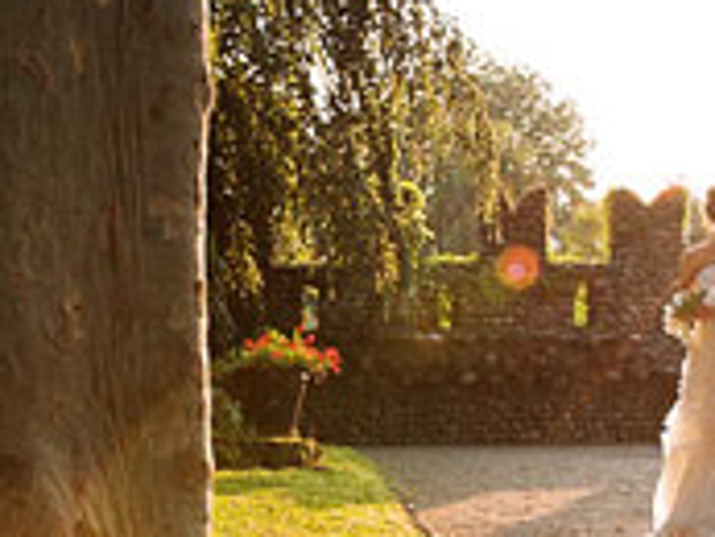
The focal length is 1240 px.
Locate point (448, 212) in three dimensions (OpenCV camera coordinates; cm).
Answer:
(309, -183, 4322)

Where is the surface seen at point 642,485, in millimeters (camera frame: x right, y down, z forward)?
(2877, 2209, 12452)

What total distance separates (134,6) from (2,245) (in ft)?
1.29

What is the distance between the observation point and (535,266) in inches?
806

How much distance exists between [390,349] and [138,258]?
17.9 metres

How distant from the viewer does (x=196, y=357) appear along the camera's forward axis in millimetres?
1719

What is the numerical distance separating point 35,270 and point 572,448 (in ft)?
59.0

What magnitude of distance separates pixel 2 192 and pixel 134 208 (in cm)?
20

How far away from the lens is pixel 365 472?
42.9ft

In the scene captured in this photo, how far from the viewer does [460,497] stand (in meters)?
11.4

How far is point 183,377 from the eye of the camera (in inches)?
67.1

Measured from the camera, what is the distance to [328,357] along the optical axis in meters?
14.6

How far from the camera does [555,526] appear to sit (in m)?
9.12

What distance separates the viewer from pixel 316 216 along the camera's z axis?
11607mm

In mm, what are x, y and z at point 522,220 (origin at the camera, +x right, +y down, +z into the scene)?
(2702, -737, 20662)

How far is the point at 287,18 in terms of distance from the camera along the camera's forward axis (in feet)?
34.6

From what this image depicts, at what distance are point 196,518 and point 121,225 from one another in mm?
412

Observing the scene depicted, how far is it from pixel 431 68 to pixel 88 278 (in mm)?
9652
